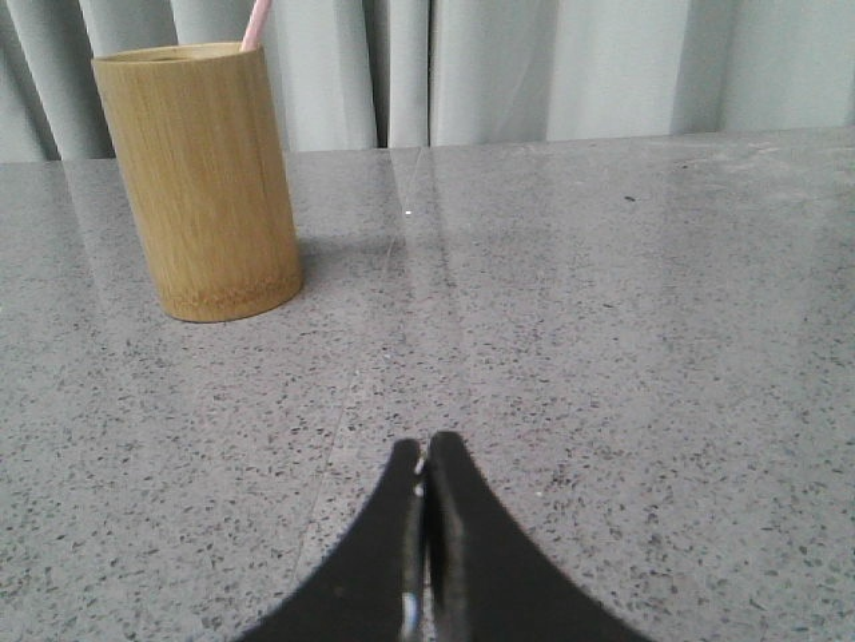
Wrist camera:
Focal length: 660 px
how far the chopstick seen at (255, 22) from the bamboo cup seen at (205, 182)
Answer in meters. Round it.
about 0.08 meters

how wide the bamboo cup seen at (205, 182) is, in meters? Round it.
about 0.08 meters

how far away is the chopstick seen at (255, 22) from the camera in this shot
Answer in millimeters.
about 313 millimeters

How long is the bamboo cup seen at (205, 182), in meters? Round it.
about 0.15 meters

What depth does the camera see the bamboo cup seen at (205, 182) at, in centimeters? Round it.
about 31 centimeters

